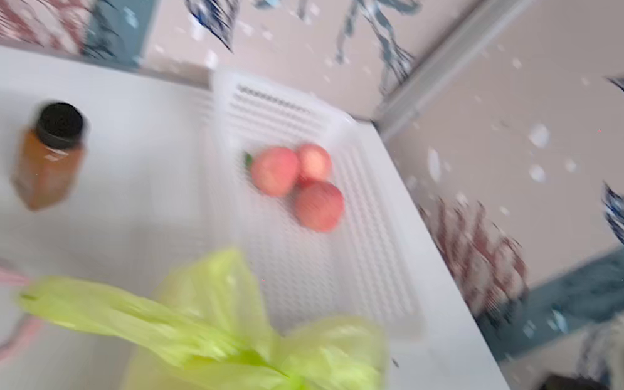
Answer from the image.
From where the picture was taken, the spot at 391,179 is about 87.4 centimetres away.
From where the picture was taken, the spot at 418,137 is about 96.1 centimetres away.
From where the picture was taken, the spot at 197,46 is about 65.7 centimetres away.
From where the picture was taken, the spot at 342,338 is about 22.7 centimetres away.
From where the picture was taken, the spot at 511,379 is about 81.3 centimetres away.
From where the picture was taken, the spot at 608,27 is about 71.7 centimetres away.
